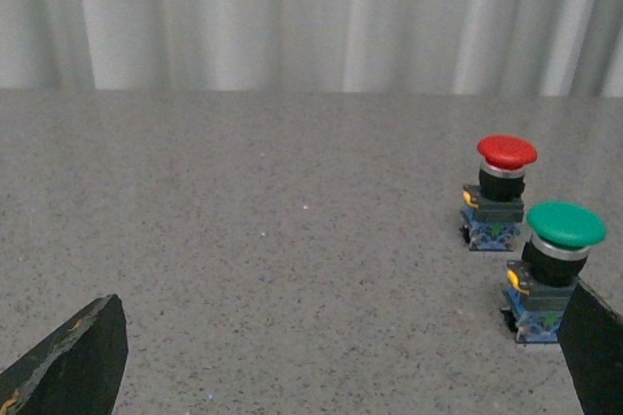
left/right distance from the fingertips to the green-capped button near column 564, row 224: Right by 13.6 centimeters
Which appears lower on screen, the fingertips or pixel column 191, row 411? Pixel column 191, row 411
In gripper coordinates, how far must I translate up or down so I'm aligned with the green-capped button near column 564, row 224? Down by 8.2 centimeters
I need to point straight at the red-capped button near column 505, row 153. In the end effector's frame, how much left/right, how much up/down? Right by 13.5 centimeters and down by 8.1 centimeters
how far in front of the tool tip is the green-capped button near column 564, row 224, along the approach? 15.4 centimeters
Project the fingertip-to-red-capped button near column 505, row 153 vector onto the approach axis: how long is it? 23.9 centimeters
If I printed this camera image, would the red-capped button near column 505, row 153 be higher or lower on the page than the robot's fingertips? Higher
